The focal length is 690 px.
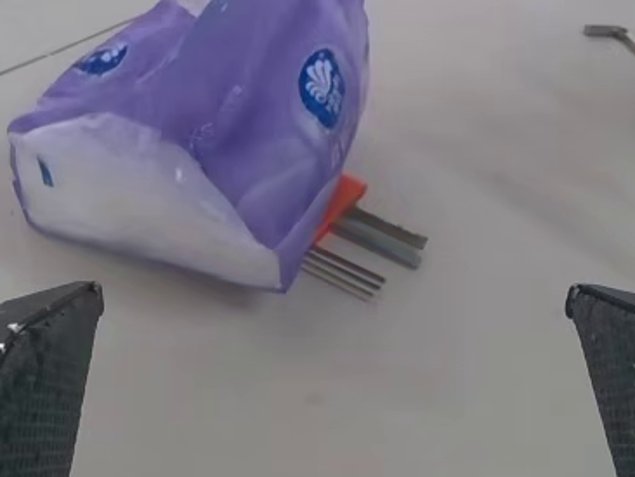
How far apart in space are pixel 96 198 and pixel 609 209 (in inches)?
7.98

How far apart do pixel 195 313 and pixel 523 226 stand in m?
0.132

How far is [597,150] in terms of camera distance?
31.5cm

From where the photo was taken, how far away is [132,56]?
0.227m

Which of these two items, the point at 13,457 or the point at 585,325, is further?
the point at 585,325

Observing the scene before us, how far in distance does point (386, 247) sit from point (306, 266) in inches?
1.24

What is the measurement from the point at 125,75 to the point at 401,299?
115mm

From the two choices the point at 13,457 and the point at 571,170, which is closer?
the point at 13,457

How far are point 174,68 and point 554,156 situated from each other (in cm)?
17.9

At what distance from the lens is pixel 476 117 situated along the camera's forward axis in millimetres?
314

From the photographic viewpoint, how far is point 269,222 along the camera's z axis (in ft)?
0.657

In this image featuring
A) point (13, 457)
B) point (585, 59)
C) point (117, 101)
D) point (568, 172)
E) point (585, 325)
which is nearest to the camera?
point (13, 457)

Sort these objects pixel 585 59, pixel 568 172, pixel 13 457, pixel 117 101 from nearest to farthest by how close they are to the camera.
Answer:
pixel 13 457 → pixel 117 101 → pixel 568 172 → pixel 585 59

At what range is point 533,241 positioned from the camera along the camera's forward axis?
0.854 feet

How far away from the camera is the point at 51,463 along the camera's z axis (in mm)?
76

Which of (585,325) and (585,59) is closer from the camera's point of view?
(585,325)

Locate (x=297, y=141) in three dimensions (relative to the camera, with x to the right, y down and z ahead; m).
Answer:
(-0.006, -0.030, 0.210)

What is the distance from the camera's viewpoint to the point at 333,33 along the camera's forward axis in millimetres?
227

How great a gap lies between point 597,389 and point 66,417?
0.234 ft

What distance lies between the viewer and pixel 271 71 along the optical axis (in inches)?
8.37

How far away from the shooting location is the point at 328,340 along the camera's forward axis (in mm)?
211

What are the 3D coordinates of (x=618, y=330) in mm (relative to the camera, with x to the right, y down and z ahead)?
(39, 12, 91)

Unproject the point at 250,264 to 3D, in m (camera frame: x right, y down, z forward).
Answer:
(-0.020, 0.008, 0.202)
